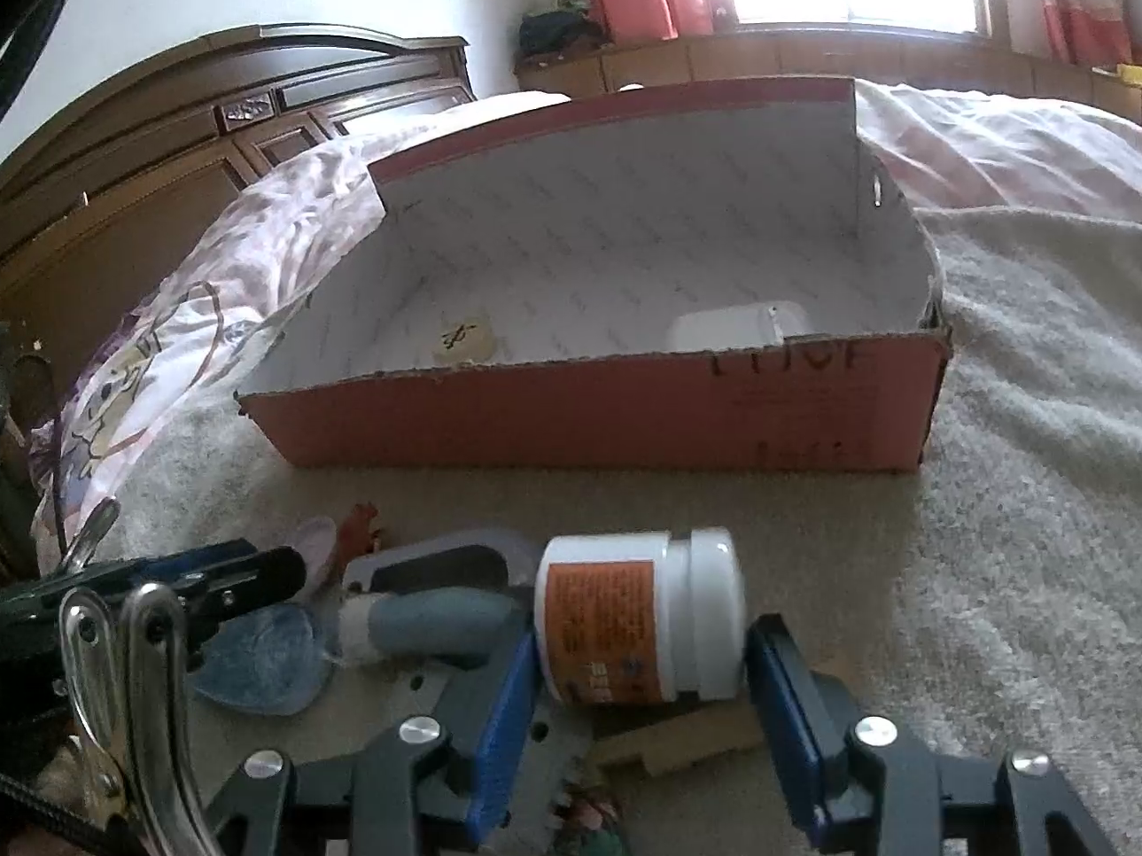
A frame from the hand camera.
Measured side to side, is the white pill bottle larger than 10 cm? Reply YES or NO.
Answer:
NO
